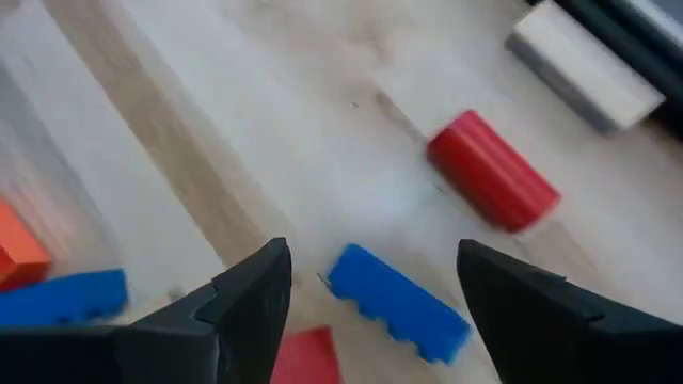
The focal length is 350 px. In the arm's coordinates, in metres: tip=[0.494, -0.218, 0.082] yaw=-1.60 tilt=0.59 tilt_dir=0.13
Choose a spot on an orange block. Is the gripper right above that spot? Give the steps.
Orange block: pixel (25, 257)
Where the gripper would land: (383, 261)
Gap right in the image ≈ -0.210 m
Gap up in the image ≈ 0.003 m
Image right, in the arm's axes = (cos(yaw), sin(yaw)) = (cos(-1.60), sin(-1.60)) = (-0.029, -1.000)
Image up, in the arm's axes = (-sin(yaw), cos(yaw)) = (1.000, -0.029)
Move = gap right × image right + gap up × image up = -0.210 × (-0.029, -1.000) + 0.003 × (1.000, -0.029) = (0.009, 0.210) m
New position = tip + move = (0.494, -0.218) + (0.009, 0.210) = (0.503, -0.008) m
Distance to move = √(0.009² + 0.210²) = 0.210 m
Lined up (within 0.02 m)? 0.210 ≥ 0.02, so no
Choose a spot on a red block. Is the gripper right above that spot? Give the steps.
Red block: pixel (506, 190)
Where the gripper would land: (383, 261)
Gap right in the image ≈ 0.061 m
Gap up in the image ≈ 0.034 m
Image right, in the arm's axes = (cos(yaw), sin(yaw)) = (cos(-1.60), sin(-1.60)) = (-0.029, -1.000)
Image up, in the arm's axes = (-sin(yaw), cos(yaw)) = (1.000, -0.029)
Move = gap right × image right + gap up × image up = 0.061 × (-0.029, -1.000) + 0.034 × (1.000, -0.029) = (0.032, -0.062) m
New position = tip + move = (0.494, -0.218) + (0.032, -0.062) = (0.526, -0.280) m
Distance to move = √(0.032² + (-0.062)²) = 0.070 m
Lined up (within 0.02 m)? 0.070 ≥ 0.02, so no
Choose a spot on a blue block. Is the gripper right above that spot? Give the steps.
Blue block: pixel (67, 300)
Where the gripper would land: (383, 261)
Gap right in the image ≈ -0.167 m
Gap up in the image ≈ -0.020 m
Image right, in the arm's axes = (cos(yaw), sin(yaw)) = (cos(-1.60), sin(-1.60)) = (-0.029, -1.000)
Image up, in the arm's axes = (-sin(yaw), cos(yaw)) = (1.000, -0.029)
Move = gap right × image right + gap up × image up = -0.167 × (-0.029, -1.000) + (-0.020) × (1.000, -0.029) = (-0.015, 0.168) m
New position = tip + move = (0.494, -0.218) + (-0.015, 0.168) = (0.479, -0.050) m
Distance to move = √((-0.015)² + 0.168²) = 0.169 m
Lined up (within 0.02 m)? 0.169 ≥ 0.02, so no
